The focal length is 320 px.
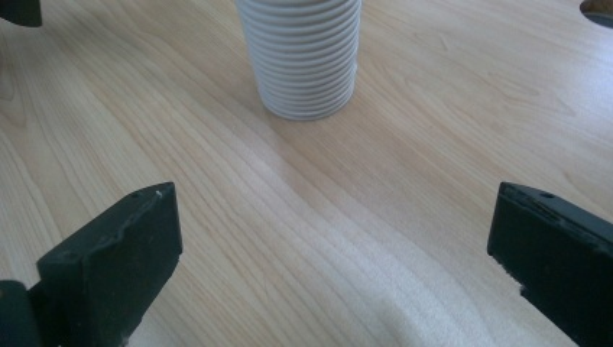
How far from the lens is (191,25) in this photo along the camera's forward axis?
0.295 m

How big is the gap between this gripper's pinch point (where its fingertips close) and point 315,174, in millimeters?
86

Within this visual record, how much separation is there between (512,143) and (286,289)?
16.7 cm

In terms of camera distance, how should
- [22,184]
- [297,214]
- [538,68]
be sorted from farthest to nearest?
1. [538,68]
2. [22,184]
3. [297,214]

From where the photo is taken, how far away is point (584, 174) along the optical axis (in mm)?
185

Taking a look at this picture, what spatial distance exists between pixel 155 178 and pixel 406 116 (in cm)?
17.4

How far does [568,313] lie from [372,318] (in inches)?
3.85

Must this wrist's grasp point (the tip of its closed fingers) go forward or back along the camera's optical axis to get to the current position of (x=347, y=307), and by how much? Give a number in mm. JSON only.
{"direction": "forward", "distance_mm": 44}

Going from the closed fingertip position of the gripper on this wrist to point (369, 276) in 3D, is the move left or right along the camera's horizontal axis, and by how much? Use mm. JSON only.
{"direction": "right", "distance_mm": 24}

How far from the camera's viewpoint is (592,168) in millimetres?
187

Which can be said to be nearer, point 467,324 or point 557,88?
point 467,324

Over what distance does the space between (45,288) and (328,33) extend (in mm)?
159

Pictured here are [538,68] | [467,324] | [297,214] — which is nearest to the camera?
[467,324]

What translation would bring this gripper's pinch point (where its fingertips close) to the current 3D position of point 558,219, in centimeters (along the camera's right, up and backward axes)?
(4.7, -0.4, 4.4)

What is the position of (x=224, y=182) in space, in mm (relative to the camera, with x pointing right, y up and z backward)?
(-51, -6, -199)

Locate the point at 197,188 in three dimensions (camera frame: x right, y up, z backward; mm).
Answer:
(-69, -10, -198)

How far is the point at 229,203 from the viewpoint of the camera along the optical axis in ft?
0.628

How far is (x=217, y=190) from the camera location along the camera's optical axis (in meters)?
0.197

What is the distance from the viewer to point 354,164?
20.0cm

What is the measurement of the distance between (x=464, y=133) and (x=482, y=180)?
1.39 inches

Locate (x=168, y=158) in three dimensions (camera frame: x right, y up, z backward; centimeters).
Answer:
(-9.3, 1.0, -21.3)

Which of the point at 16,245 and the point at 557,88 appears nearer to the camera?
the point at 16,245

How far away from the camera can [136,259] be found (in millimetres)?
68

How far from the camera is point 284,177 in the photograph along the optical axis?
19.9cm

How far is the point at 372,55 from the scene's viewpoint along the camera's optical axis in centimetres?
25.4

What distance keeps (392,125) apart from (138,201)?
176mm

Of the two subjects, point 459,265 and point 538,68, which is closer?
point 459,265
